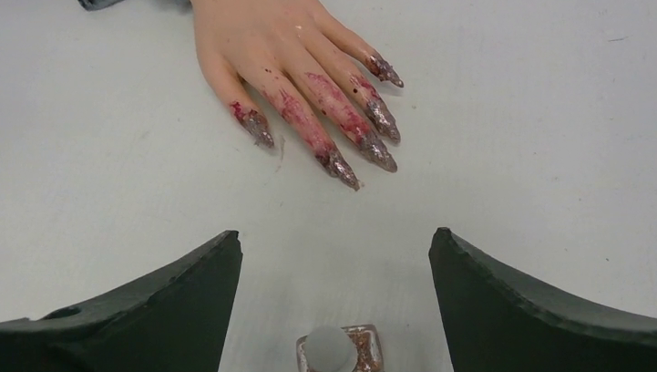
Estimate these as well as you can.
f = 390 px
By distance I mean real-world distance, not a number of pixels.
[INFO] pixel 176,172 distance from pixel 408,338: 6.6 in
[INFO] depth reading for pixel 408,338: 7.4 in
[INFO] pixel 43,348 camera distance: 2.0 in
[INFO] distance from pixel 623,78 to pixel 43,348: 12.1 in
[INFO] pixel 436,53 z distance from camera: 10.5 in
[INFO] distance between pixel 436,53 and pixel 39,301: 11.2 in
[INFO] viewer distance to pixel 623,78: 9.5 in
